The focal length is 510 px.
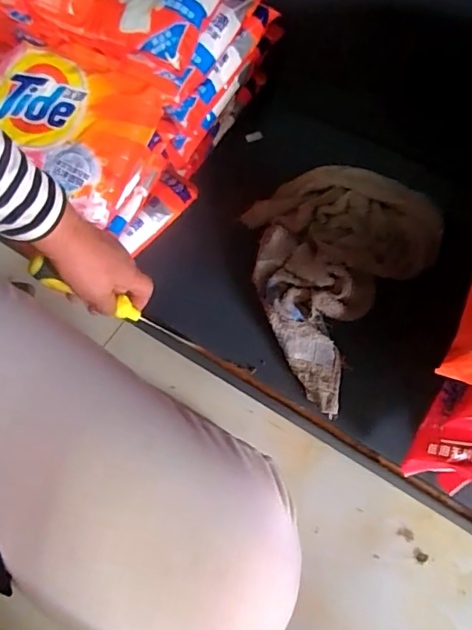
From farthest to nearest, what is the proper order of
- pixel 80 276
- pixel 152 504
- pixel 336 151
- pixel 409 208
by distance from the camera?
pixel 336 151 → pixel 409 208 → pixel 80 276 → pixel 152 504

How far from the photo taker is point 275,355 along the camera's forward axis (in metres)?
0.551

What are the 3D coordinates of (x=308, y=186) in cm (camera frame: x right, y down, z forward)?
(8.3, -14.7, 58.3)

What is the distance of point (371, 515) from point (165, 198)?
18.17 inches

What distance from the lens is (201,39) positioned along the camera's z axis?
0.517 metres

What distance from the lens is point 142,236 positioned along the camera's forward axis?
60.1 cm

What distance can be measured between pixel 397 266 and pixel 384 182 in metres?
0.093

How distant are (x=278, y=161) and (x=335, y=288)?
0.899ft

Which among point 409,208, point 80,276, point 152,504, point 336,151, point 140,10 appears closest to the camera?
point 152,504

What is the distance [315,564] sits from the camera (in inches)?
24.11

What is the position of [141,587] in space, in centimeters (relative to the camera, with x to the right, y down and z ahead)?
(-4.7, 13.7, 25.7)

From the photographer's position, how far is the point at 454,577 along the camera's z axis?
0.594 m

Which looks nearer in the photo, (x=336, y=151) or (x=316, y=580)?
(x=316, y=580)

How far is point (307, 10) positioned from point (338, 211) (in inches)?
9.08

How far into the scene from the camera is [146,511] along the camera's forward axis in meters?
0.267

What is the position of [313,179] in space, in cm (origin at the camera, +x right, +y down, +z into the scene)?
(8.9, -15.6, 58.6)

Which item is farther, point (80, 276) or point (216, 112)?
point (216, 112)

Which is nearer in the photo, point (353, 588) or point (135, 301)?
point (135, 301)

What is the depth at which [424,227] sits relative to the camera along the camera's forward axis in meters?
0.562

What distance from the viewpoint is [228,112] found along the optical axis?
0.658 meters

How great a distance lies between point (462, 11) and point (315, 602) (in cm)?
64.4

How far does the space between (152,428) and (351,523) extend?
16.51 inches

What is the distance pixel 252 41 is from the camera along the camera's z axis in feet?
1.883
